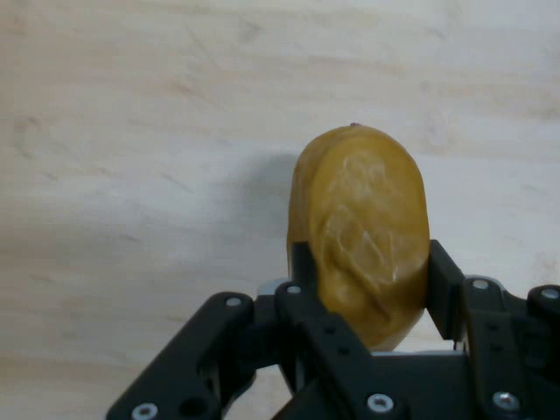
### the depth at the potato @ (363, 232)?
Around 17.6 centimetres.

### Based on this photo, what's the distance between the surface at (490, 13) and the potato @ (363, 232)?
Around 18.8 centimetres.

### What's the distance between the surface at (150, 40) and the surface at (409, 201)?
Around 18.0 centimetres.

